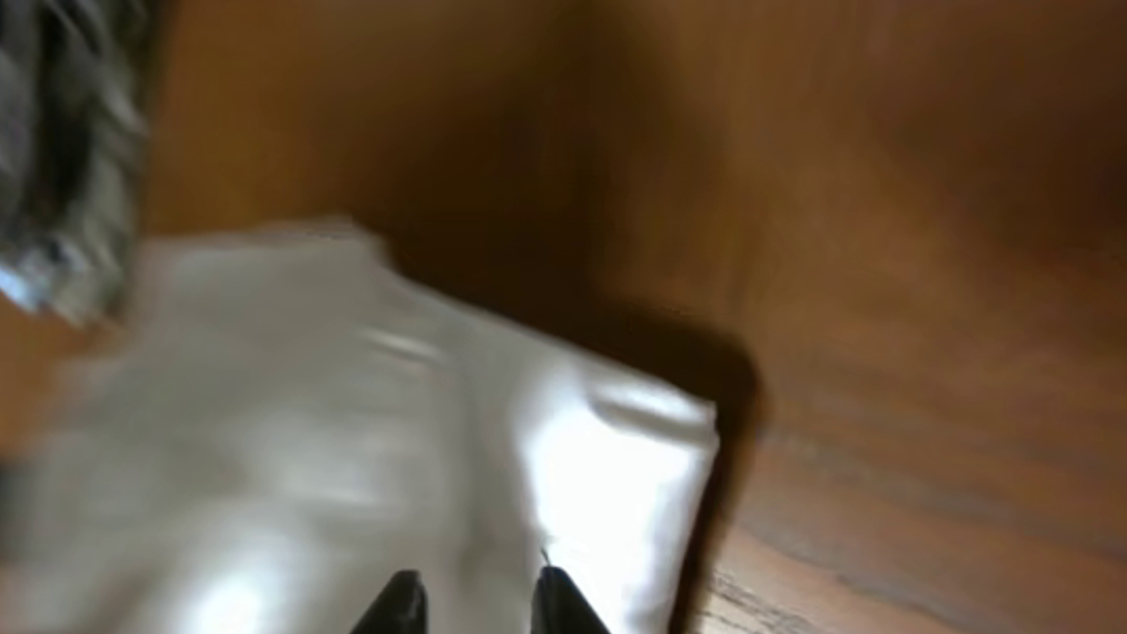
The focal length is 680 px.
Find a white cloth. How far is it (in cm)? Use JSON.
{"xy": [330, 435], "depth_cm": 19.5}
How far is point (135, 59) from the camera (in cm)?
39.9
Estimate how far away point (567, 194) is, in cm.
23.5
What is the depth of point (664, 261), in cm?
21.3
